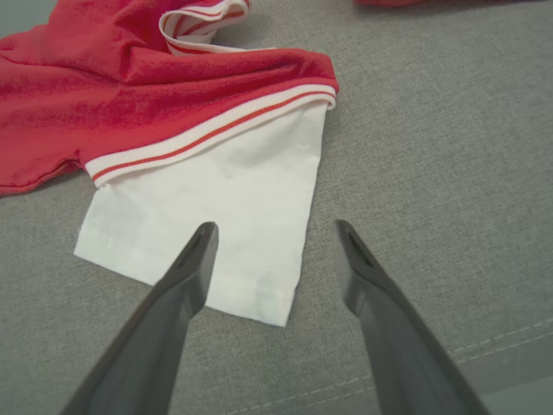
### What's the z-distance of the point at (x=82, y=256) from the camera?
The point at (x=82, y=256) sits 161 millimeters from the camera.

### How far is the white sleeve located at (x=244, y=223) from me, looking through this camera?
The camera is separated from the white sleeve located at (x=244, y=223) by 157 millimeters.

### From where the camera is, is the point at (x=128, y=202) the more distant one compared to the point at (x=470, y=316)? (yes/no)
yes

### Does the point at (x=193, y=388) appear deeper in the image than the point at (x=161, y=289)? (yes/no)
yes

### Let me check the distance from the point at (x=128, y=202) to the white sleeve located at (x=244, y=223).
Going straight from the point at (x=128, y=202) to the white sleeve located at (x=244, y=223) covers 73 millimeters.

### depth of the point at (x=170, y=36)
From the viewpoint of this photo, the point at (x=170, y=36) is 188 millimeters away.

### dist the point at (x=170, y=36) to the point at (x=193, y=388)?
Measured point to point, the point at (x=170, y=36) and the point at (x=193, y=388) are 216 millimeters apart.

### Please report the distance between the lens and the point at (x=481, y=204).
The distance from the camera to the point at (x=481, y=204) is 145 millimeters.

